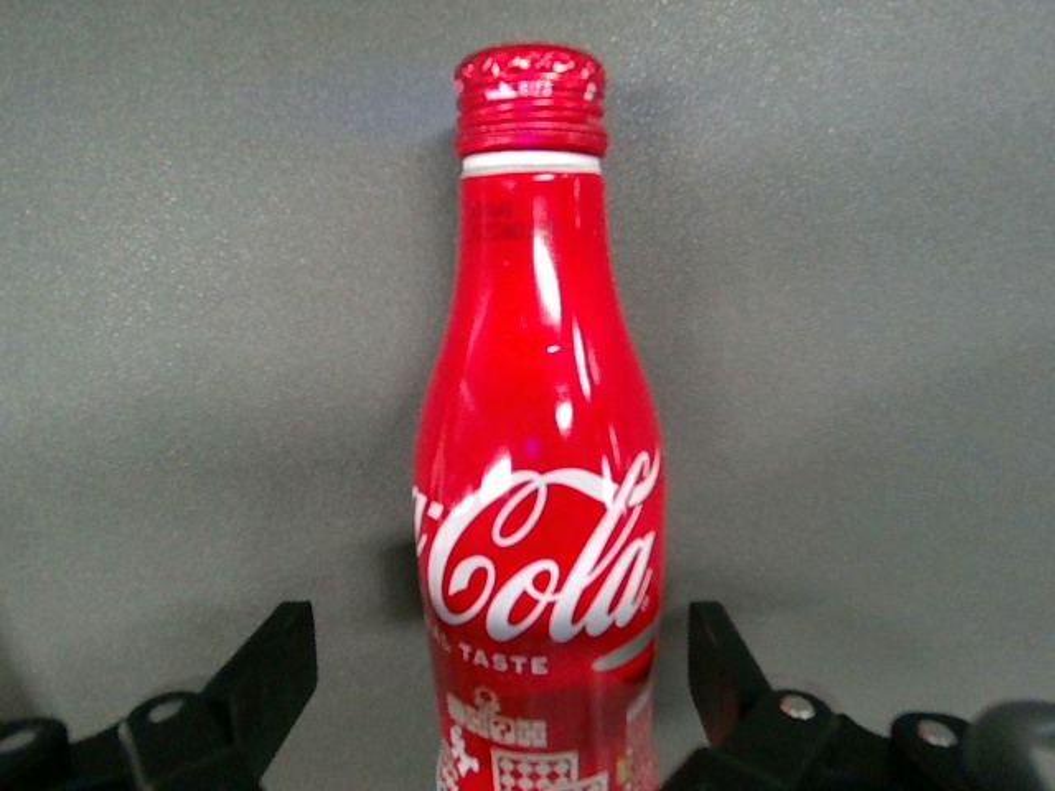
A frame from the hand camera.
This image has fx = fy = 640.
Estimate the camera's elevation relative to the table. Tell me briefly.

The camera is at 0.149 meters.

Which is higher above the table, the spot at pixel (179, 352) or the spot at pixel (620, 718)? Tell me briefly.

It's the spot at pixel (620, 718).

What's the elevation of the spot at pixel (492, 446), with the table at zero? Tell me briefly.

Its height is 0.048 meters.

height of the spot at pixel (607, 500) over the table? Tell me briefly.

Its height is 0.049 meters.

